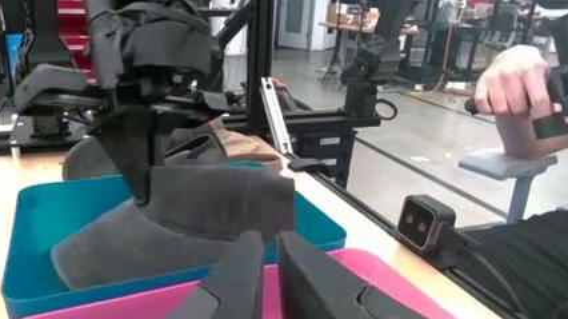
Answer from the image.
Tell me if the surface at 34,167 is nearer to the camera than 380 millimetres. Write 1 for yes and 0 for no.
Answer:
0
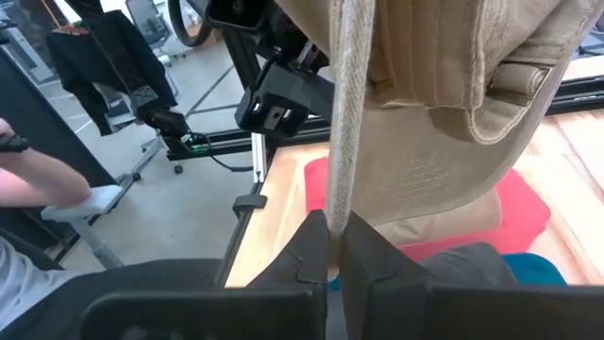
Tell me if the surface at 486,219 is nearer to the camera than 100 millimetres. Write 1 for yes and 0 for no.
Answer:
0
